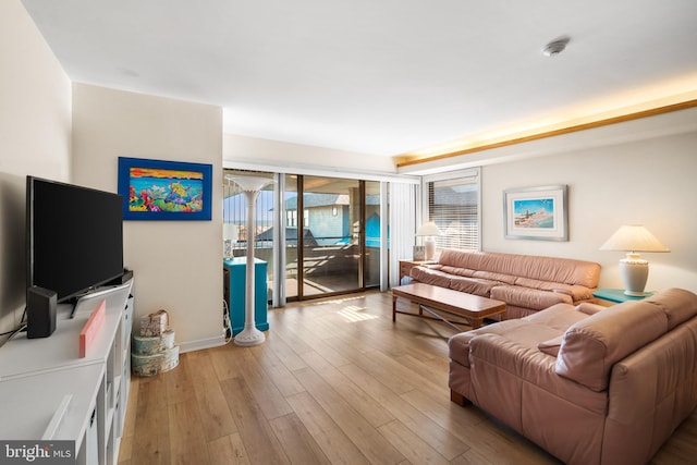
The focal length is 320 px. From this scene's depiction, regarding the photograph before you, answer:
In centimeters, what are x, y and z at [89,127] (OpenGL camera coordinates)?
(-220, 89, -271)

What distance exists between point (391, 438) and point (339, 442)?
31 centimetres

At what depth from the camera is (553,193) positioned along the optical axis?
4.17 meters

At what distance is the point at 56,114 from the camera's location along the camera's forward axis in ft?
7.32

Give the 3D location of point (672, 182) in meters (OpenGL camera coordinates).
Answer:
(3.31, 0.51, -3.25)

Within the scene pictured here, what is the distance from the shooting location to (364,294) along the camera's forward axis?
18.2 ft

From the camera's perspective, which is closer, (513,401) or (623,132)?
(513,401)

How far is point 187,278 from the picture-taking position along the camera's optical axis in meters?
3.10

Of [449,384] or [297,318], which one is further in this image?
[297,318]

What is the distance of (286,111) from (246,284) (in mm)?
1905

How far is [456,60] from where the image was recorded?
2.36m

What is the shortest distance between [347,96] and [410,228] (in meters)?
3.55

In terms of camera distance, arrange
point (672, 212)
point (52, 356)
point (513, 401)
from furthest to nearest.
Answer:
1. point (672, 212)
2. point (513, 401)
3. point (52, 356)

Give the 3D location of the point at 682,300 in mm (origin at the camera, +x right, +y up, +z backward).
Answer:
(2145, -434, -2045)

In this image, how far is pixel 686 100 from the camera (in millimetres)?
2930

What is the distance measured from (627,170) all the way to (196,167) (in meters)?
4.62

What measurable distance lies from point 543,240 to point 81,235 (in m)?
4.85

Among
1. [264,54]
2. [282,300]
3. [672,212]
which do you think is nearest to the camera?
[264,54]

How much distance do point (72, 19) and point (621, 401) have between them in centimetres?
354

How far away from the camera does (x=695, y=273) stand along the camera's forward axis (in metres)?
3.12

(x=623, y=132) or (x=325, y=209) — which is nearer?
(x=623, y=132)

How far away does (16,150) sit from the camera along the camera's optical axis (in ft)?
5.34

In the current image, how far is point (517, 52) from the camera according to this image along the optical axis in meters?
2.24
